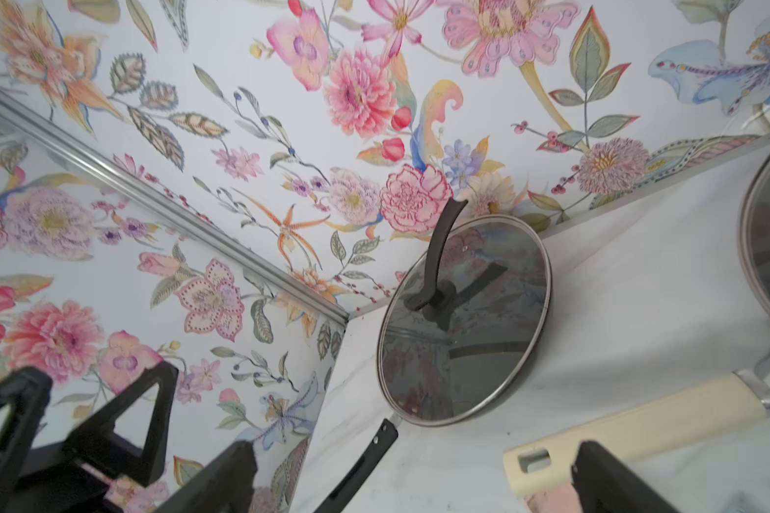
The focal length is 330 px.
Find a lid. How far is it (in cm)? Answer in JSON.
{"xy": [468, 308], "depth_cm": 46.7}
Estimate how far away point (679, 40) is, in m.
0.362
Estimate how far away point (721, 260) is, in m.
0.346
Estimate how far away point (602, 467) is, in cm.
8.4
